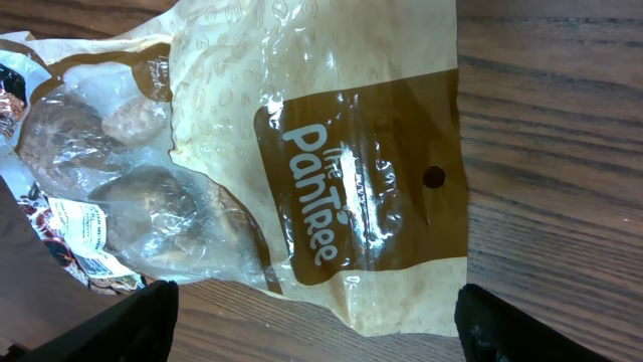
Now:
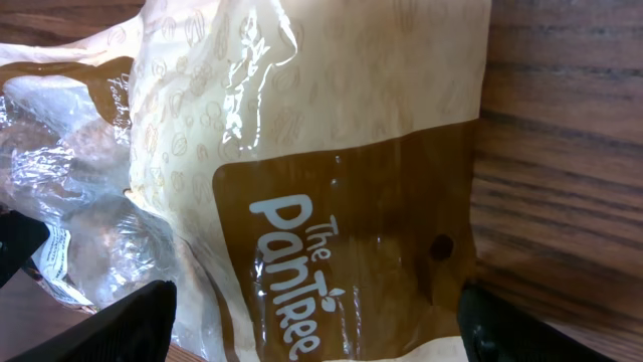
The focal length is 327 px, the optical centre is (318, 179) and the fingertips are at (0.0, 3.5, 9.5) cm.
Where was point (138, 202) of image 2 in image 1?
[183, 157]
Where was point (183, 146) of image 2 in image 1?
[229, 97]
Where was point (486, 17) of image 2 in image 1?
out of view
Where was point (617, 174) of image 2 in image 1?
[572, 105]
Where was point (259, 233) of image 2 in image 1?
[291, 156]
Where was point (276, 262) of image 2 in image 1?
[303, 179]
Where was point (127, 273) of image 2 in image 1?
[168, 229]
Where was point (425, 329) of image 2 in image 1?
[422, 247]
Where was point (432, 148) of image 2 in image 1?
[419, 91]
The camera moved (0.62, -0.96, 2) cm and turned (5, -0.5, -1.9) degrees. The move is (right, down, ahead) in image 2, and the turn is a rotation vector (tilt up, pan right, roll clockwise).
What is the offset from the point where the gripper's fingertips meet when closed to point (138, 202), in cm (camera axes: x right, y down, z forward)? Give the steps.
Same point in image 1: (183, 157)
Lens distortion: small
Corrected for the turn = (183, 157) rotated by (-5, 0.5, 1.9) degrees = (187, 181)
Disparity in x = 187 - 138 = 49 px
Pixels from centre = 187 - 318 = -131 px
Depth = (focal length · move right - pixels from centre · move ahead) / disparity = (327 · 0.62 - (-131) · 2) / 49 = (202.74 - (-262)) / 49 = 464.74 / 49 = 9.5 cm
Right of the camera = (x - centre x) · depth / focal length = (138 - 318) · 9.5 / 327 = -5.2 cm
Down from the camera = (y - centre y) · depth / focal length = (202 - 179) · 9.5 / 327 = 0.7 cm
From the fingertips = (right, down, depth) - fingertips = (-5.2, 0.7, 9.5) - (0.0, 3.5, 9.5) = (-5.2, -2.8, 0.0) cm
Is that point where the fingertips would close? no
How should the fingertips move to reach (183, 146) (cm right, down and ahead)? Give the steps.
Same point in image 1: (229, 97)
Lens distortion: small
Corrected for the turn = (229, 97) rotated by (-5, 0.5, 1.9) degrees = (236, 124)
Disparity in x = 236 - 183 = 53 px
Pixels from centre = 236 - 318 = -82 px
Depth = (focal length · move right - pixels from centre · move ahead) / disparity = (327 · 0.62 - (-82) · 2) / 53 = (202.74 - (-164)) / 53 = 366.74 / 53 = 6.9 cm
Right of the camera = (x - centre x) · depth / focal length = (183 - 318) · 6.9 / 327 = -2.8 cm
Down from the camera = (y - centre y) · depth / focal length = (146 - 179) · 6.9 / 327 = -0.7 cm
From the fingertips = (right, down, depth) - fingertips = (-2.8, -0.7, 6.9) - (0.0, 3.5, 9.5) = (-2.8, -4.2, -2.6) cm
Is that point where the fingertips would close? no
